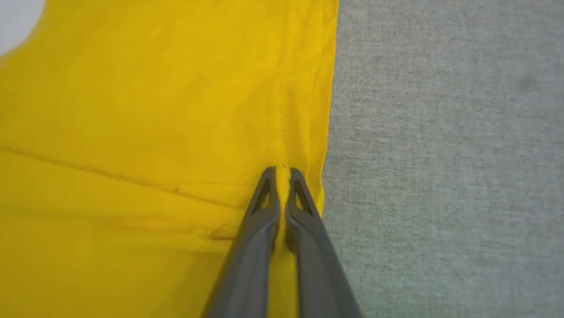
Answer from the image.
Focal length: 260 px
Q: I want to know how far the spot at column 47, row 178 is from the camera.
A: 10.6 centimetres
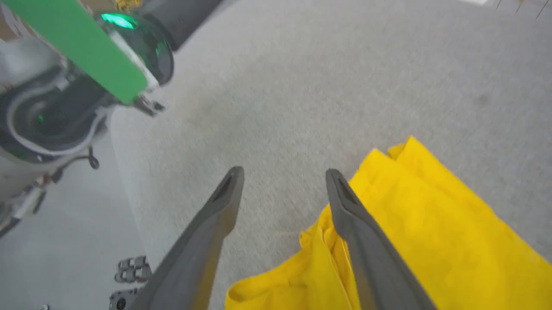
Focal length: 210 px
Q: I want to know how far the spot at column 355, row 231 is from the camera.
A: 7.4 centimetres
